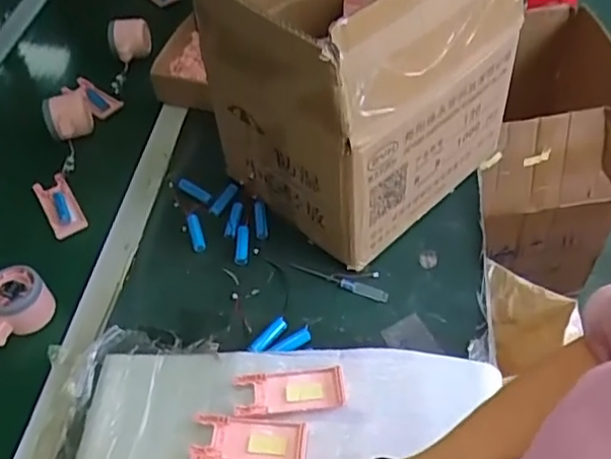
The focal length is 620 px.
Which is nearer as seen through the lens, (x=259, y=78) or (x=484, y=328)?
(x=259, y=78)

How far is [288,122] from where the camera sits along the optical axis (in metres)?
0.587

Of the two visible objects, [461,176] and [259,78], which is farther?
[461,176]

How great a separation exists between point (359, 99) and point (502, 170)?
762mm

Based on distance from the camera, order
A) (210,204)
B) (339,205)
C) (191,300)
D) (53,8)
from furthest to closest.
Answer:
(53,8)
(210,204)
(191,300)
(339,205)

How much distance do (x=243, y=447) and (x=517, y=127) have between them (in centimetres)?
81.9

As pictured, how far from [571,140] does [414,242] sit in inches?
25.52

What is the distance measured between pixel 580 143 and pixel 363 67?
33.42 inches

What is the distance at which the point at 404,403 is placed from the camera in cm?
58.6

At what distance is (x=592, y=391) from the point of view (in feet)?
0.819

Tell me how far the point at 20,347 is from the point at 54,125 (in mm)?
306

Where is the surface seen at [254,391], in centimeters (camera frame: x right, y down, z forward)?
(-4.9, 15.3, 58.3)

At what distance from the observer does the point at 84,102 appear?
33.45 inches

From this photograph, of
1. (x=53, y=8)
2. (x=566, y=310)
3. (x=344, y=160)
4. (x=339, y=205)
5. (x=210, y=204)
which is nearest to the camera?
(x=344, y=160)

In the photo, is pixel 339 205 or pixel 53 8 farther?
pixel 53 8

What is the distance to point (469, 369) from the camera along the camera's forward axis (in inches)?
23.59

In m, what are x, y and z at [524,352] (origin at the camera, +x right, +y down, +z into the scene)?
(0.336, 0.190, 0.946)

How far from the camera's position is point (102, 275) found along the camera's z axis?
2.306 feet

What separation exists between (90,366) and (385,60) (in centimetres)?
40.2

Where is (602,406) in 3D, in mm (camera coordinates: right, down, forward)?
(117, 70, 243)

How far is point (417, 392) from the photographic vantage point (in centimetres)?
59.0

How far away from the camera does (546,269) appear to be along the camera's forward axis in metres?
1.400

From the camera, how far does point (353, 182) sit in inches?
22.78
